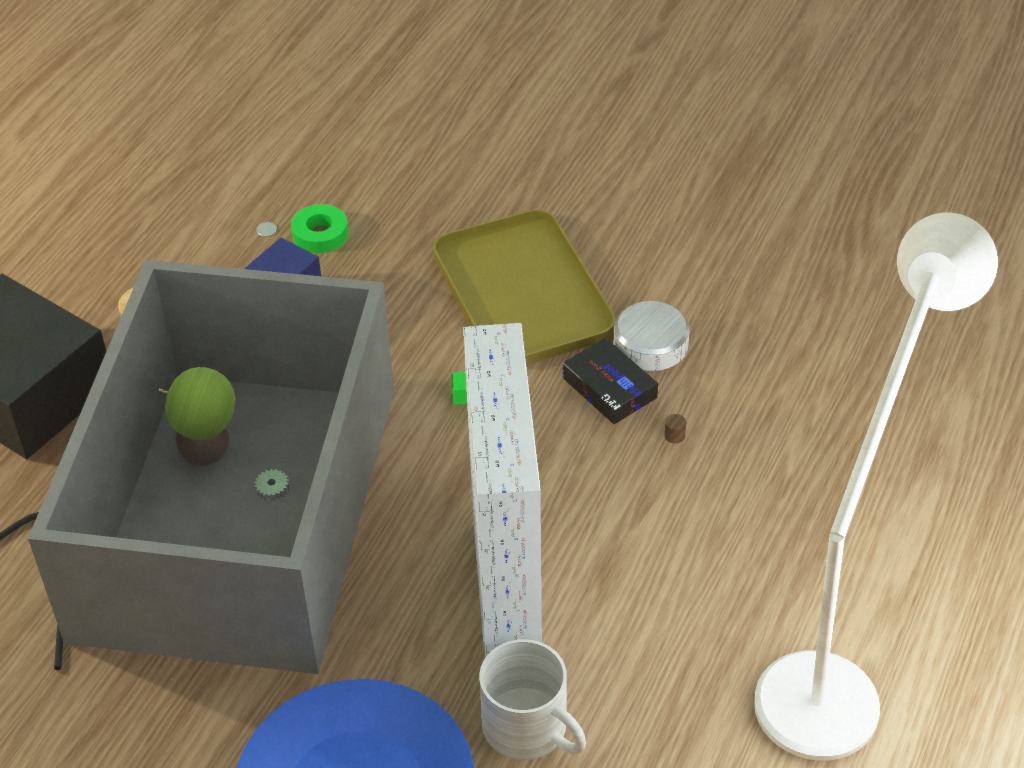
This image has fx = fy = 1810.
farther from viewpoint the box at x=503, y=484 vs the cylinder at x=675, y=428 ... The cylinder
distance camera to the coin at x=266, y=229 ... 222 cm
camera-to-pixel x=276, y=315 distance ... 195 cm
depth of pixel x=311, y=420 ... 200 cm
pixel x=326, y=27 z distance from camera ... 250 cm
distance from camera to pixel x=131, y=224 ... 223 cm
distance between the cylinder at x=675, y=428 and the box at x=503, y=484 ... 45 cm
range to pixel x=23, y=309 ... 201 cm
